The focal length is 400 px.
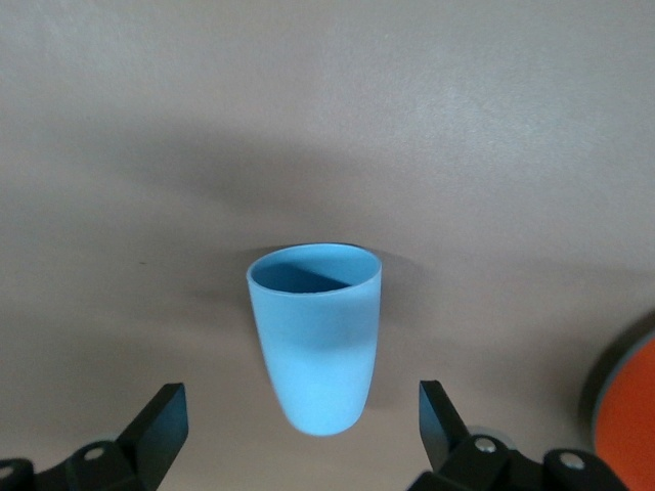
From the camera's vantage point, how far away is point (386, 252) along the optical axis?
262 mm

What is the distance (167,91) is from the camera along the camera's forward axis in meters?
0.24

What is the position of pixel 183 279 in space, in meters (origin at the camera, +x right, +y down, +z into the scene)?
(-0.103, 0.023, 0.278)

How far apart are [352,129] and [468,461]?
0.19 meters

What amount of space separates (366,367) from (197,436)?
16.7cm

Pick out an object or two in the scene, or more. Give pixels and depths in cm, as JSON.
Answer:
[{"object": "cup", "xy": [318, 347], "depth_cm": 21.8}, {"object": "can", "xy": [627, 415], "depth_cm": 24.1}]

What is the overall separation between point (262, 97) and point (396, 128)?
84 millimetres

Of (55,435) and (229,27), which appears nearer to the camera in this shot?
(229,27)

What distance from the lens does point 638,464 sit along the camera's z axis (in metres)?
0.23

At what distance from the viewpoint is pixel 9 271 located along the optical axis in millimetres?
287

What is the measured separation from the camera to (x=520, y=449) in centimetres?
29.4

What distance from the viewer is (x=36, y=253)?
28.2 cm

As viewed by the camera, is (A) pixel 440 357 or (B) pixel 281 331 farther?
(A) pixel 440 357

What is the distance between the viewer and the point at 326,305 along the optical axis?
0.687ft

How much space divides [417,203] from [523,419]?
0.593 ft

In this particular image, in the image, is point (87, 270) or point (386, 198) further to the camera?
point (87, 270)

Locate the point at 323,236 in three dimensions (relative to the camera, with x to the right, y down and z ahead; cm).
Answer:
(-0.4, -0.7, 26.2)

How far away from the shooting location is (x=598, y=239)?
249 millimetres
